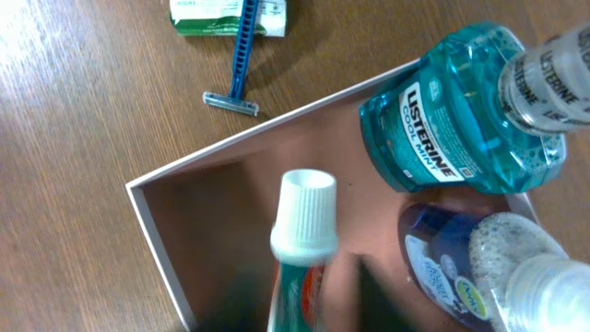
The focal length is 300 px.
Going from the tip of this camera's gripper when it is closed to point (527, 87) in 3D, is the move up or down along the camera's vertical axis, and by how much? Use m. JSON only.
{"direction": "up", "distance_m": 0.061}

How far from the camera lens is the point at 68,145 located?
9.01 inches

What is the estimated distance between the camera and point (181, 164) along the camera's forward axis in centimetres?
14.7

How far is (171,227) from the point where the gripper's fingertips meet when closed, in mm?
99

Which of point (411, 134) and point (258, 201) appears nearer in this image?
point (411, 134)

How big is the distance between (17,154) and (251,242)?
0.189m

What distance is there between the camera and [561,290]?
0.124m

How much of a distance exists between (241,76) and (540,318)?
0.746 feet

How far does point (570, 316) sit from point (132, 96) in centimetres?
29.1

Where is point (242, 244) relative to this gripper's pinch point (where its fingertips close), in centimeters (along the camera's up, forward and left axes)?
(-2.7, 13.8, 3.8)

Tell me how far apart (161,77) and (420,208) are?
0.752ft

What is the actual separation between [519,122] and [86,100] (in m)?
0.277

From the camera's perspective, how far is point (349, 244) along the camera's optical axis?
9.54 inches

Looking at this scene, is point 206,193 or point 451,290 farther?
point 206,193

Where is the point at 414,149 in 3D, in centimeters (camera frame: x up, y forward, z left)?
(0.9, 17.8, -7.3)

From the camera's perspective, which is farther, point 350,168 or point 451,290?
point 350,168

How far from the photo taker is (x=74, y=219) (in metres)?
0.225

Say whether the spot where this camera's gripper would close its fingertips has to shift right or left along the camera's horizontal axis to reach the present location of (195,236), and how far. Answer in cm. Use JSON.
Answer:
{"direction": "left", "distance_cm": 7.3}

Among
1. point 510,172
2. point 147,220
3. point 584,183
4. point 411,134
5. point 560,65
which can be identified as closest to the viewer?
point 560,65

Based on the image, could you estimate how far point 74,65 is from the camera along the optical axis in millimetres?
235

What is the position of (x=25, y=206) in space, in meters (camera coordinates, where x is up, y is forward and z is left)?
(-0.031, 0.222, 0.200)

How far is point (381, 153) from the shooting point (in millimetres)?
225

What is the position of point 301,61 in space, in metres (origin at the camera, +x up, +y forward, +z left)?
(0.088, 0.254, -0.008)

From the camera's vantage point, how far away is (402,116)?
0.179 meters

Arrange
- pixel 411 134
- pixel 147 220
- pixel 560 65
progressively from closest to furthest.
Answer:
pixel 560 65, pixel 147 220, pixel 411 134

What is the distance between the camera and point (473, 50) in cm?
12.1
